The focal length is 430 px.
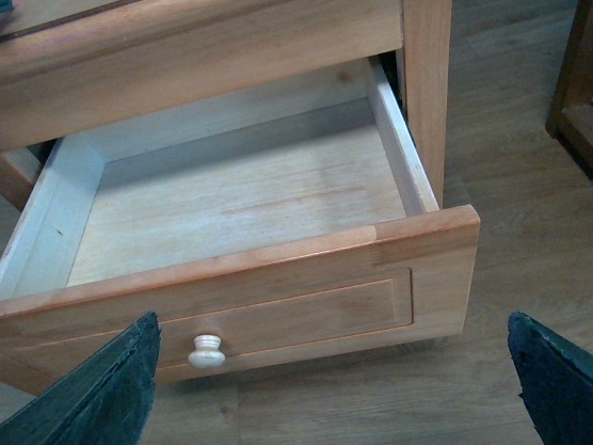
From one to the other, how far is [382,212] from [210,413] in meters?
0.435

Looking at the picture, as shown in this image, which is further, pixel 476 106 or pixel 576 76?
pixel 476 106

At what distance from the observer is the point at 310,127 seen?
0.472 m

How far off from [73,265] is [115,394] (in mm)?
389

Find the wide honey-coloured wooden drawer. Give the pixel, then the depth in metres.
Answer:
(301, 304), 0.270 metres

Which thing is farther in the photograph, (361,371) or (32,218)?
(361,371)

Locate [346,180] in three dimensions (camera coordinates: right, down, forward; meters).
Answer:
(0.047, -0.040, 0.409)

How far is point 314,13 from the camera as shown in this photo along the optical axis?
320 mm

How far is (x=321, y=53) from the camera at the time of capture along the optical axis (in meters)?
0.345

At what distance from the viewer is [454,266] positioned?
25.1 centimetres

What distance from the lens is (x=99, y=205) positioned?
473 mm

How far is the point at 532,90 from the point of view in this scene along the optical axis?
0.905 metres

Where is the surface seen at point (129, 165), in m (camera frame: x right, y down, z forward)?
(-0.200, -0.068, 0.507)

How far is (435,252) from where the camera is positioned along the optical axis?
0.239 metres

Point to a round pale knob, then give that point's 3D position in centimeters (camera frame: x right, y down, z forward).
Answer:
(204, 351), at (-6.2, 8.6, 28.1)

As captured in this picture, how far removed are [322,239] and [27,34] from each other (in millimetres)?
273

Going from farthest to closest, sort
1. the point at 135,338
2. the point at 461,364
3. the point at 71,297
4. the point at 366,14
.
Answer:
the point at 461,364
the point at 366,14
the point at 71,297
the point at 135,338

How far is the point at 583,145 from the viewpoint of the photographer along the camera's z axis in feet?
2.388

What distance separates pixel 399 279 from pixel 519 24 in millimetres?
1093
